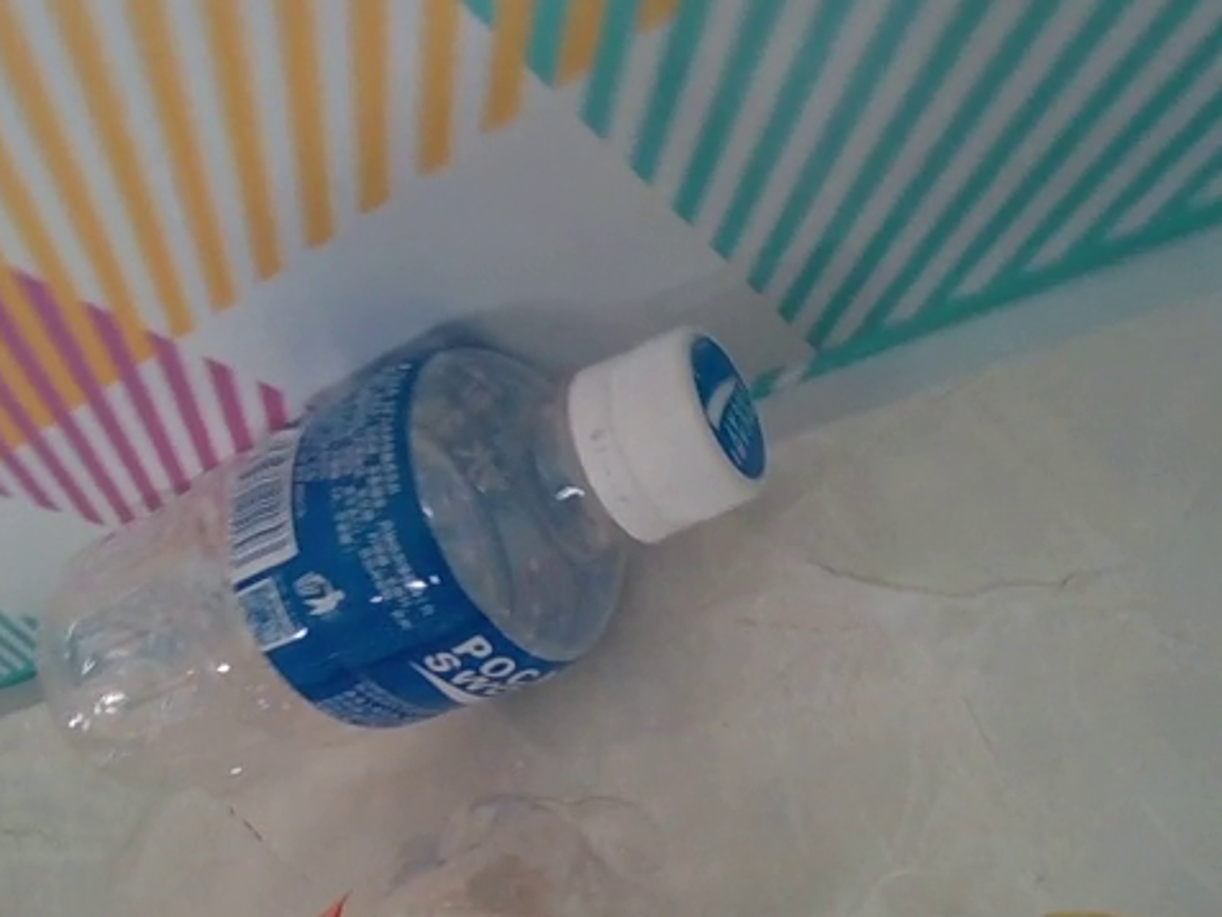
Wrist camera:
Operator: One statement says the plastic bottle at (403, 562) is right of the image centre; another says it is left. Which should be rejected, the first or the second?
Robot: the first
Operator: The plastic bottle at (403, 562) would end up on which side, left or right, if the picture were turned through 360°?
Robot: left
